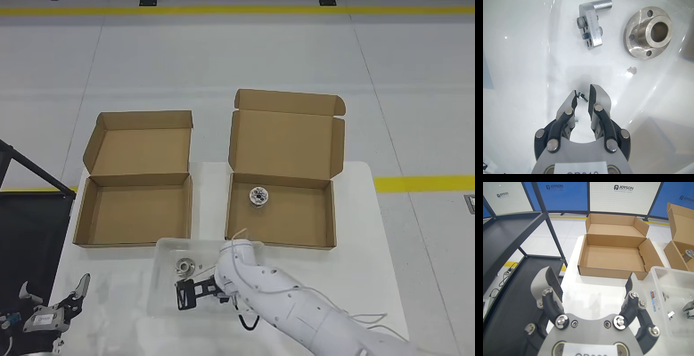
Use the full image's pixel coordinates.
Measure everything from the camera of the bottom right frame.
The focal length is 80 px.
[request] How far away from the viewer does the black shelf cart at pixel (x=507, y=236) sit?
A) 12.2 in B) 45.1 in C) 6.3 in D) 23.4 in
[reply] A
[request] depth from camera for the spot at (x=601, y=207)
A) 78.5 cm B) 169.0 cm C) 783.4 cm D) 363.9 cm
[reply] B
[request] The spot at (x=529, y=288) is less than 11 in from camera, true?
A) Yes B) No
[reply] B
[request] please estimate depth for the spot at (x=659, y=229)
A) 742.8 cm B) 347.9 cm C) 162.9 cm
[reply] C
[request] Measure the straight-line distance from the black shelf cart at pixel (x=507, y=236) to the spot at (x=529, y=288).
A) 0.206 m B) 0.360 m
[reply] B
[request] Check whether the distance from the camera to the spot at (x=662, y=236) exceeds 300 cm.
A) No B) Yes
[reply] A
